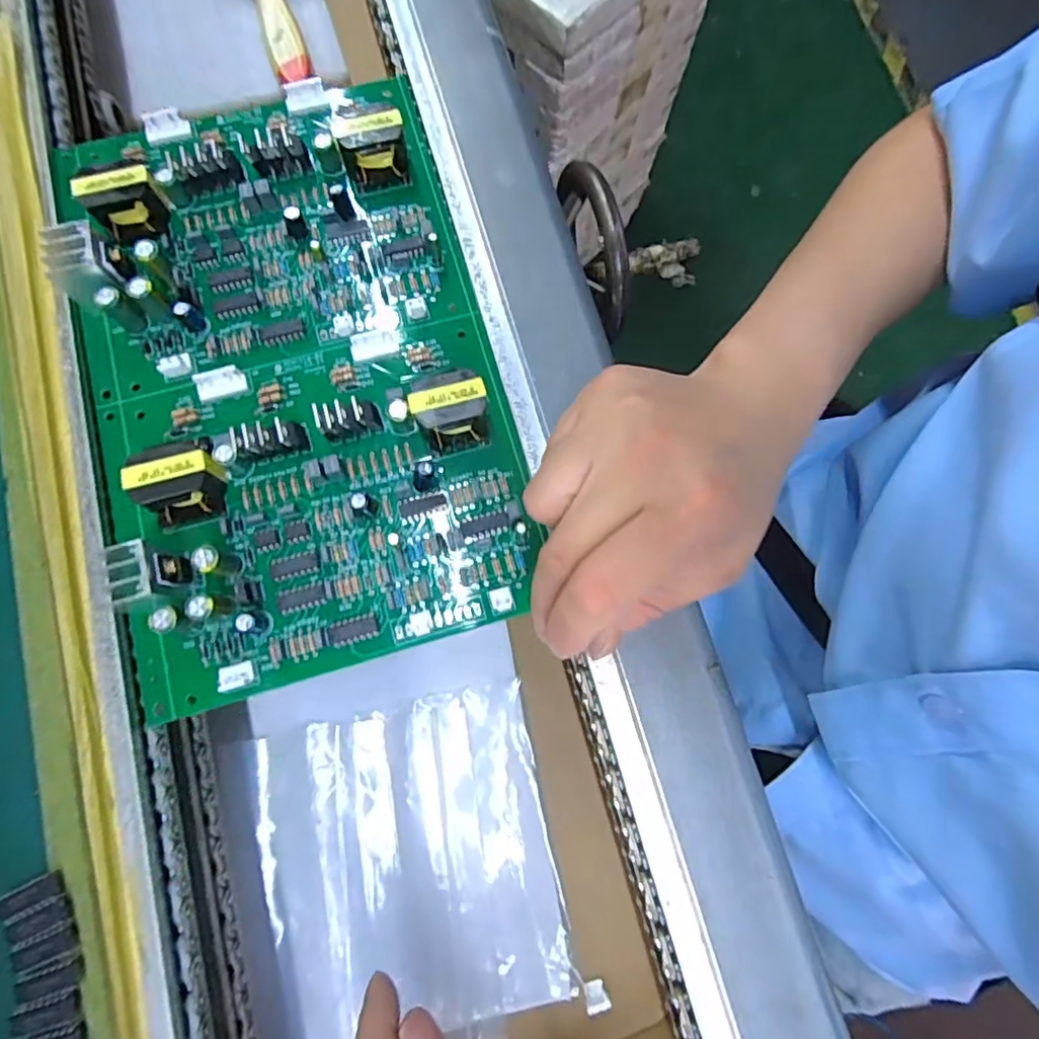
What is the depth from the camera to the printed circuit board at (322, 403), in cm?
24.0
